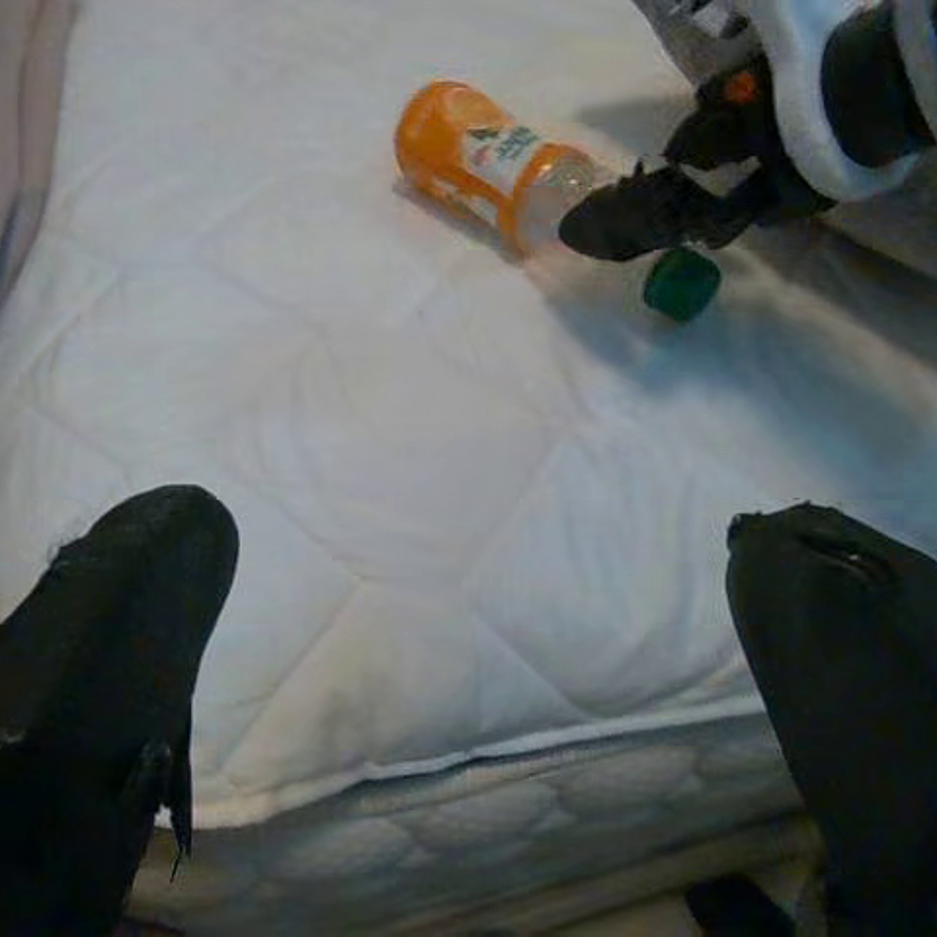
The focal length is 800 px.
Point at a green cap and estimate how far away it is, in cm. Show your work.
Location: (684, 282)
Edge pixels: (667, 314), (697, 255)
Apparent size = √((697 - 667)² + (314 - 255)²) = 66 px
Actual size ≈ 2.8 cm
Distance from the camera = focal length × actual size / apparent size = 800 × 2.8 / 66 = 33.9 cm
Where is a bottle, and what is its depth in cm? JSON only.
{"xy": [475, 161], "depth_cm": 37.8}
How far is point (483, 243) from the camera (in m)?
0.40
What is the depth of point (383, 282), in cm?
39.0
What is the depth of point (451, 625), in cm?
30.7
